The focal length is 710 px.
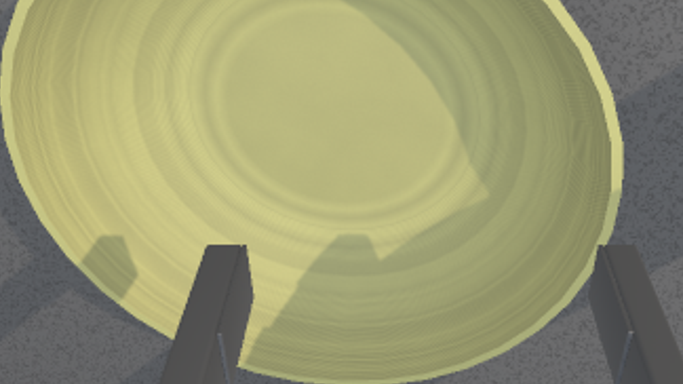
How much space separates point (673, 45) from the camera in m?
0.21

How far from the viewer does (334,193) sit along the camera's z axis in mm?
265

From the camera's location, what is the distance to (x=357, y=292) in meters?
0.28

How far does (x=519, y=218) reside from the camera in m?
0.24

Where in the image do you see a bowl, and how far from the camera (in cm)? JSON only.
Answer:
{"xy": [313, 121], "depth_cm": 24.7}

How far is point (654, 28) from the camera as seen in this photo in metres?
0.21

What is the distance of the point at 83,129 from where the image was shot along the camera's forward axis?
0.24m
